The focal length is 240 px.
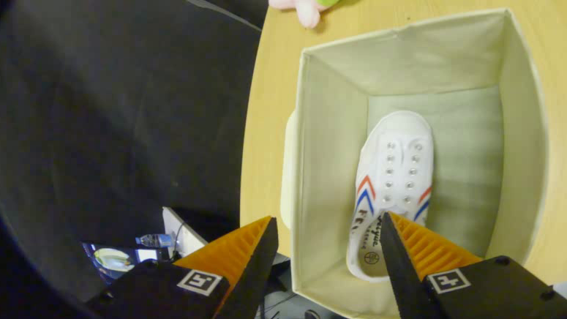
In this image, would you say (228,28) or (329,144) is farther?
(228,28)

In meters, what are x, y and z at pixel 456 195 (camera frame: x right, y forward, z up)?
(0.212, 0.244, -0.060)

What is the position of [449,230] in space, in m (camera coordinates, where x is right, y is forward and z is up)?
(0.207, 0.245, -0.114)

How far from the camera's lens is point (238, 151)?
108.8 centimetres

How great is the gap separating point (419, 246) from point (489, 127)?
23.6cm

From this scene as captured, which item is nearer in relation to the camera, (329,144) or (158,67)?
(329,144)

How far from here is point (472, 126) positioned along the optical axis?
23.0 cm

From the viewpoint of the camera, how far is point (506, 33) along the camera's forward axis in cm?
9.8

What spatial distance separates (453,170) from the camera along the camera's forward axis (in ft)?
0.814

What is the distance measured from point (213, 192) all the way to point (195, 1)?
948 millimetres

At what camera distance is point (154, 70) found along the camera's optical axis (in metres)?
0.766

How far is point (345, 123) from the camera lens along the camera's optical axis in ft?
0.880

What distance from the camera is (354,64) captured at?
0.733ft

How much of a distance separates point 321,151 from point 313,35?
0.362 meters

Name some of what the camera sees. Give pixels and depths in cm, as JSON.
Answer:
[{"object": "open cream fabric storage box", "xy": [519, 100], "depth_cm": 11.9}]

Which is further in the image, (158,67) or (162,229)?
(162,229)

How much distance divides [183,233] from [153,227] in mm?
260

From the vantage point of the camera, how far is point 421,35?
145mm
